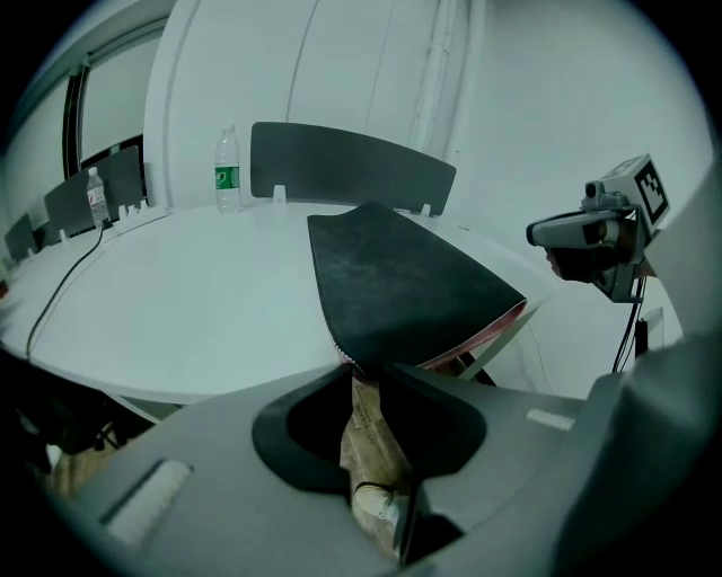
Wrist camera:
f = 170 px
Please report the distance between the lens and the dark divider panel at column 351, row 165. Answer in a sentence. It's about 50.3 cm away.
